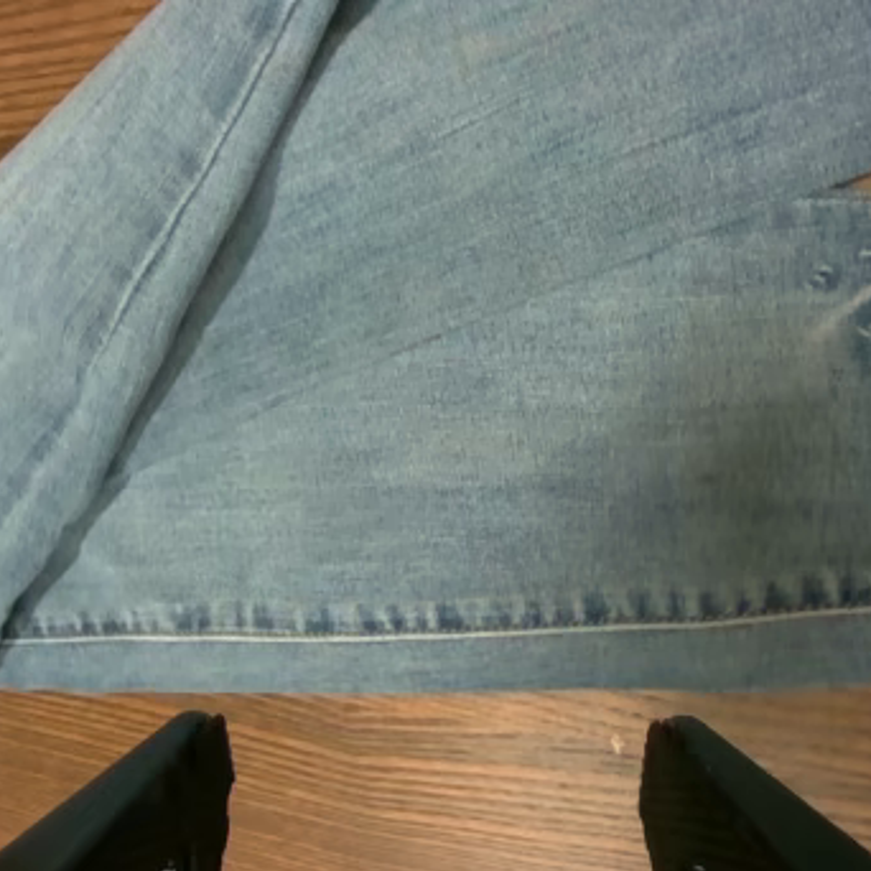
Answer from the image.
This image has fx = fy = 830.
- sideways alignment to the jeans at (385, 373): Left: 1.5 centimetres
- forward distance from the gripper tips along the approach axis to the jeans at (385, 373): 16.3 centimetres
